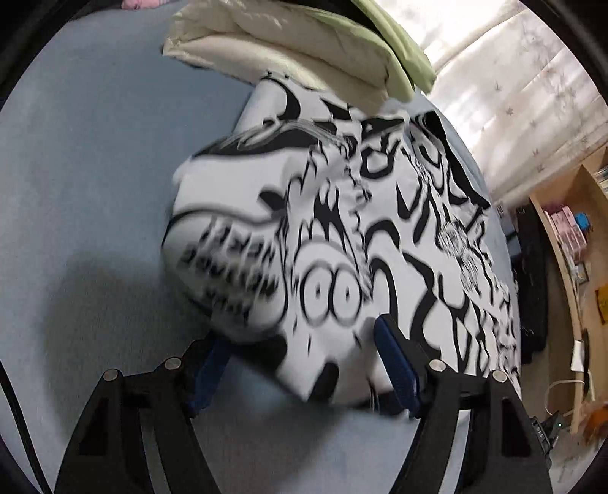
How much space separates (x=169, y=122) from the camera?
5.36 inches

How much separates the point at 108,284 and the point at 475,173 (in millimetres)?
1094

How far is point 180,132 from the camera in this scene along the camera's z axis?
0.138m

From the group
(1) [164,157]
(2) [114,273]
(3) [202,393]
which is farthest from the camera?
(1) [164,157]

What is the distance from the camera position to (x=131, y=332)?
0.084 m

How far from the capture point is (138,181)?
109 millimetres

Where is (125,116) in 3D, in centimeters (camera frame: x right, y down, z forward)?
(-13.6, -10.9, 11.7)

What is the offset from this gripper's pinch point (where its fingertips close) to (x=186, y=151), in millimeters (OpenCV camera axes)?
(-79, -108, 4)

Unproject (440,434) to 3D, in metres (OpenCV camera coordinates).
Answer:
(0.036, 0.046, 0.041)

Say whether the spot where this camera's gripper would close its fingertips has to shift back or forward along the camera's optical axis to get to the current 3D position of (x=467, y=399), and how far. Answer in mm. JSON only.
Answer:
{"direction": "back", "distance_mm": 75}

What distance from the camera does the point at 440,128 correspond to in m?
0.323

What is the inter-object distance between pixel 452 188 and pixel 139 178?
0.420 m

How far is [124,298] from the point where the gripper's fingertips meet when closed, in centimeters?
9.6

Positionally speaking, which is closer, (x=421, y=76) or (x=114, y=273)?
(x=114, y=273)

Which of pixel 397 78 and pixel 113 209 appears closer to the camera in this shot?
pixel 113 209

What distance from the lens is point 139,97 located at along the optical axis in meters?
0.130

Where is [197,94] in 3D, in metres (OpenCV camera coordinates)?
(-0.098, -0.153, 0.164)

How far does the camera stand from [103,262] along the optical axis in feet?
0.279

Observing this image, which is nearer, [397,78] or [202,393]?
[202,393]

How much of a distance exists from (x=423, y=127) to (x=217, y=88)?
0.349 meters

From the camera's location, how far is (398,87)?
6.47 inches

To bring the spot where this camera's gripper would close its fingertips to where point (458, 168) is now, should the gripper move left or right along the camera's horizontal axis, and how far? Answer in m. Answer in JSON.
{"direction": "right", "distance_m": 0.292}

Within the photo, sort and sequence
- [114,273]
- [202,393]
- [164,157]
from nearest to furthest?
[202,393], [114,273], [164,157]

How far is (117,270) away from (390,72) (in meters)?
0.251

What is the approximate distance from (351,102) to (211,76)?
0.153 meters

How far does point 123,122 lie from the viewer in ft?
0.377
